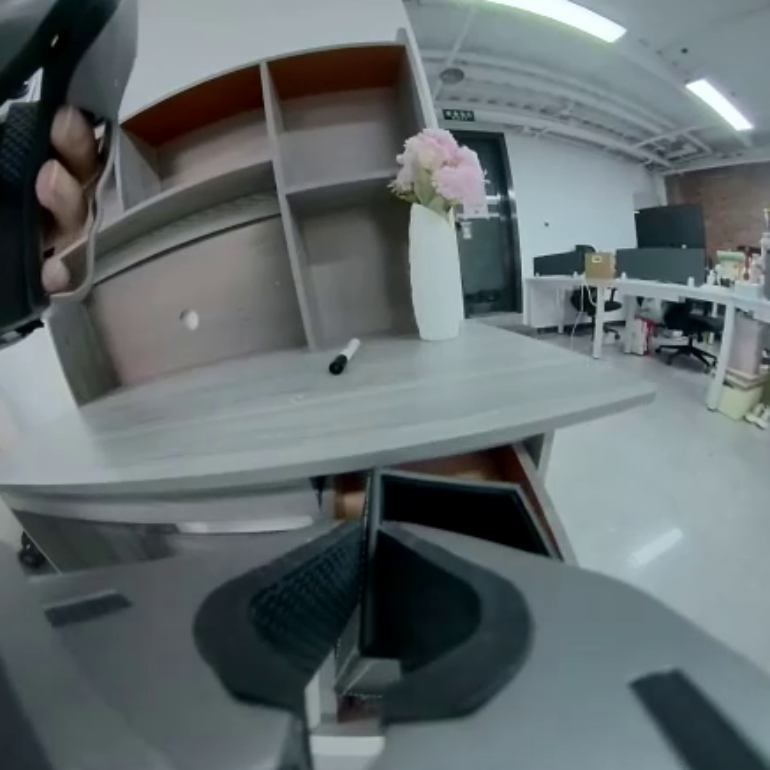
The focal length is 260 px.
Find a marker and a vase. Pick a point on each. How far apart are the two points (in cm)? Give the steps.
Marker: pixel (340, 367), depth ≈ 30.2 cm
Vase: pixel (434, 251), depth ≈ 34.4 cm
Gap across the image ≈ 20.9 cm
Depth gap = 34.4 − 30.2 = 4.2 cm
Total distance = √(gap across the image² + depth gap²) = √(20.9² + 4.2²) = 21.3 cm
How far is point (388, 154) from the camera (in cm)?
42.8
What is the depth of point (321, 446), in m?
0.159
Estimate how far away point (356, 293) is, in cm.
53.5
